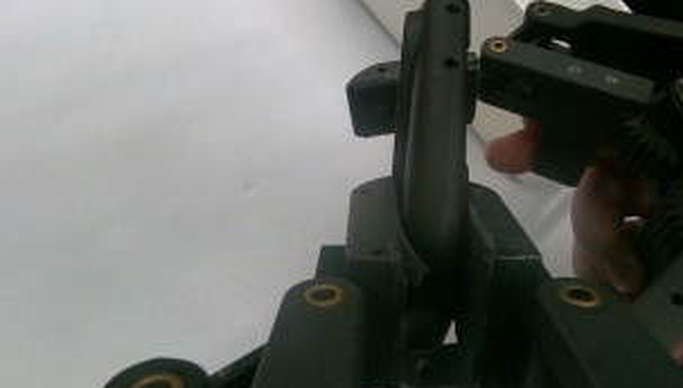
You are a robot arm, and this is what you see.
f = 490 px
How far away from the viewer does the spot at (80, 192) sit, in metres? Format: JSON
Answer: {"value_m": 0.243}
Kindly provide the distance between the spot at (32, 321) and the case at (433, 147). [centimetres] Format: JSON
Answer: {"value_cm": 20.1}
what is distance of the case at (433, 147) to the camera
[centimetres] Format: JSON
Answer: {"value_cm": 9.5}
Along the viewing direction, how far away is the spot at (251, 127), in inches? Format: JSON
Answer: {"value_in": 11.5}
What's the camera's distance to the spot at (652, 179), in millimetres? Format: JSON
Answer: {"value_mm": 133}
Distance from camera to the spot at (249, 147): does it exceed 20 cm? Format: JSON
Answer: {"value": true}
